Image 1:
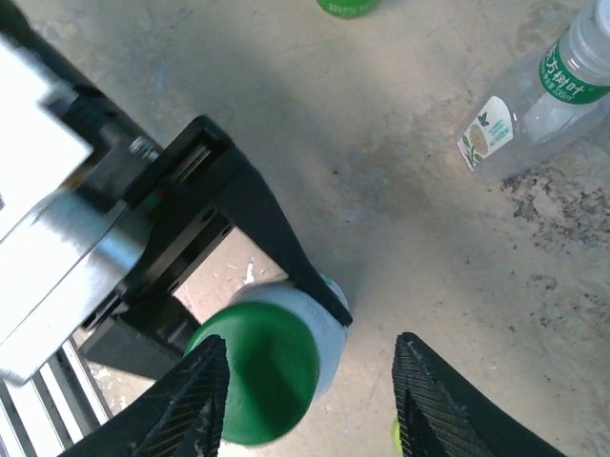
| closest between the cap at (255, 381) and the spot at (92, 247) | The spot at (92, 247). |
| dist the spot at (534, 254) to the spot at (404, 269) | 10.7 centimetres. |
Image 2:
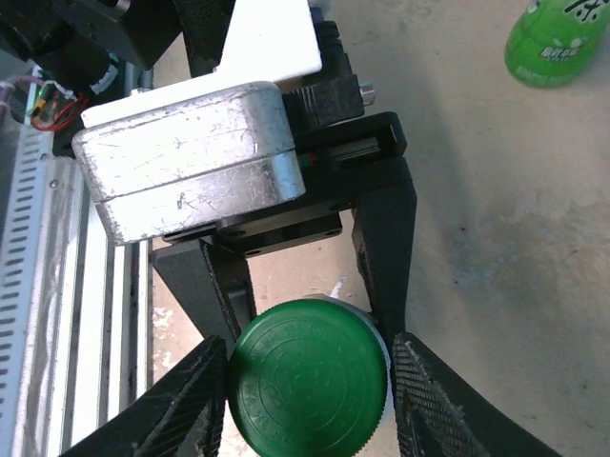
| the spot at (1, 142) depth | 40.5 centimetres. |
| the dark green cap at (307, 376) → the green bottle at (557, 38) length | 33.0 centimetres. |
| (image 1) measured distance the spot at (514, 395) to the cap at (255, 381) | 26.5 centimetres. |
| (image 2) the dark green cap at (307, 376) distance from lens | 9.2 centimetres. |
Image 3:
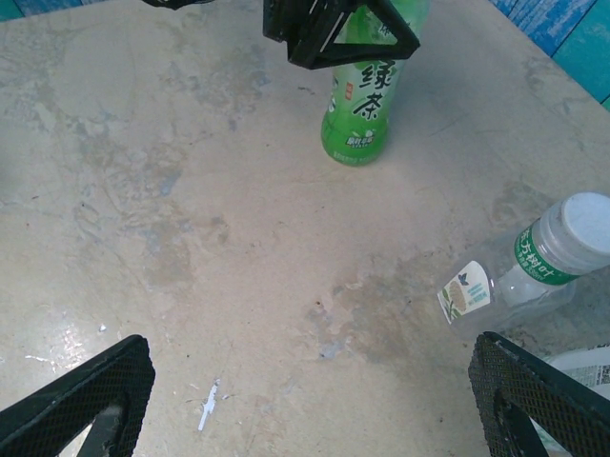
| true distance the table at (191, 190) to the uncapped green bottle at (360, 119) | 18.0 centimetres. |
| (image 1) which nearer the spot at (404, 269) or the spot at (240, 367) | The spot at (240, 367). |
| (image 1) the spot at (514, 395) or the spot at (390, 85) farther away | The spot at (390, 85). |
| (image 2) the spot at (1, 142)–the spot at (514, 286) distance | 52.5 centimetres. |
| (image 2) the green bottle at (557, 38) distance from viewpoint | 28.6 centimetres. |
